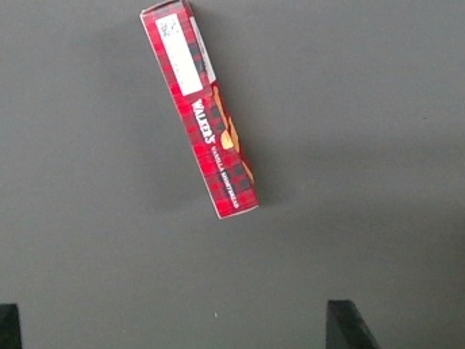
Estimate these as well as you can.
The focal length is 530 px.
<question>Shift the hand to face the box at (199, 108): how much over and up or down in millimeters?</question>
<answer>6 millimetres to the right, then 24 millimetres up</answer>
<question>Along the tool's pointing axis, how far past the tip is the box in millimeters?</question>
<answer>334 millimetres</answer>
